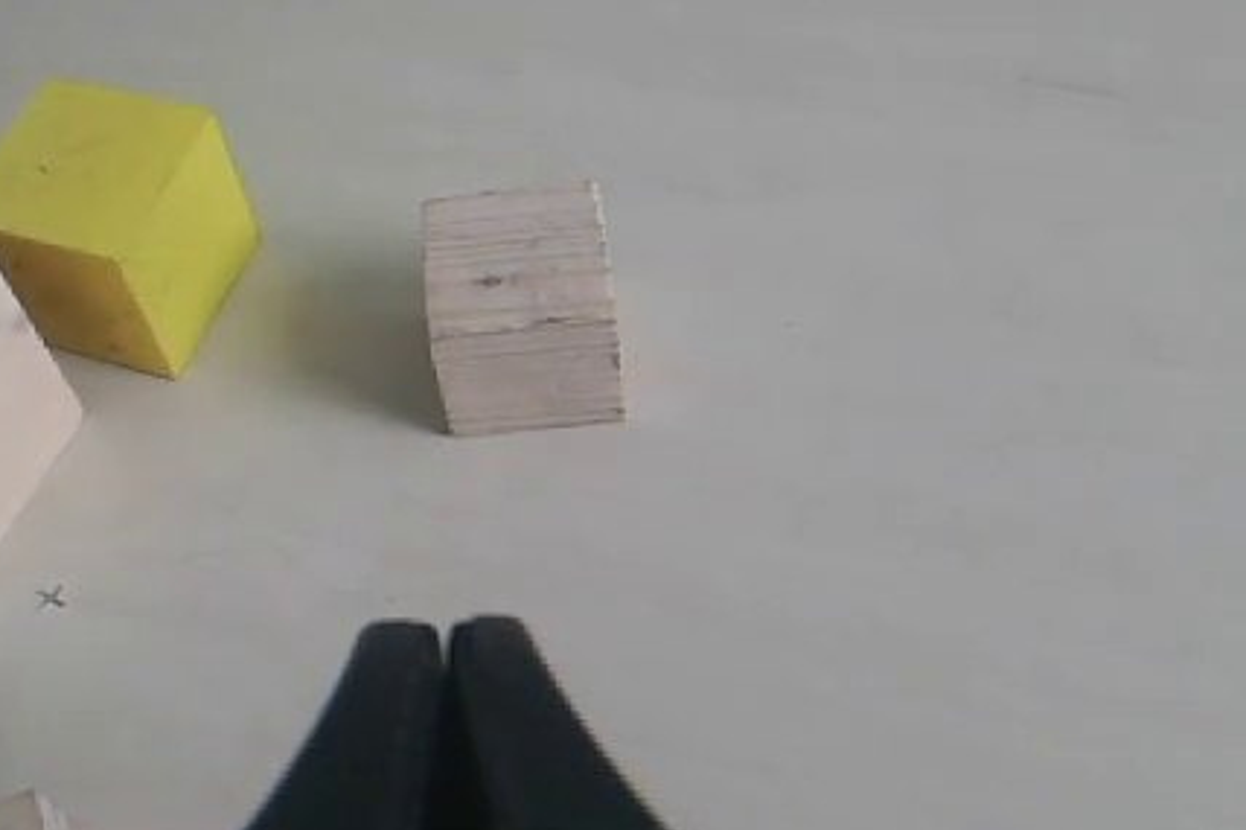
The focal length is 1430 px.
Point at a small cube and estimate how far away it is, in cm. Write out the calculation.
Pixel: (519, 281)
Edge pixels: (509, 190), (533, 427)
Apparent span = sqrt((533 - 509)**2 + (427 - 190)**2) = 238 px
True span ~ 6.7 cm
Depth = focal length * true span / apparent span = 1430 * 6.7 / 238 = 40.3 cm
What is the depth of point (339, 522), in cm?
40.2
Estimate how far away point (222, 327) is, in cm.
45.0
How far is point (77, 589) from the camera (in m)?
0.402
